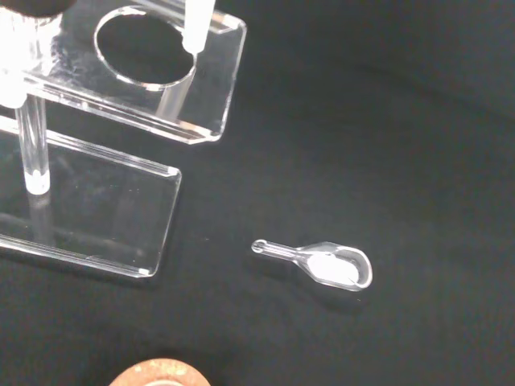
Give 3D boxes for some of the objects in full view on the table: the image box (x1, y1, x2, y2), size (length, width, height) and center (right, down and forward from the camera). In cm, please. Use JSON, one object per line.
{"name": "clear plastic scoop", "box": [252, 240, 373, 292], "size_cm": [10.4, 3.2, 2.1], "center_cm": [4.8, 5.8, 41.7]}

